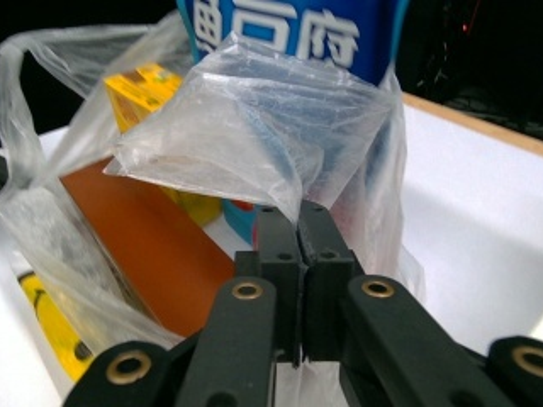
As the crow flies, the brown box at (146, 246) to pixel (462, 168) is 28.9 cm.
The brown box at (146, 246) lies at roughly 19.7 cm from the camera.
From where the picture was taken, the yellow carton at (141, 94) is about 22.2 cm away.
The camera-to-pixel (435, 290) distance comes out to 24.5 cm.
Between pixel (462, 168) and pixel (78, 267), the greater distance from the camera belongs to pixel (462, 168).
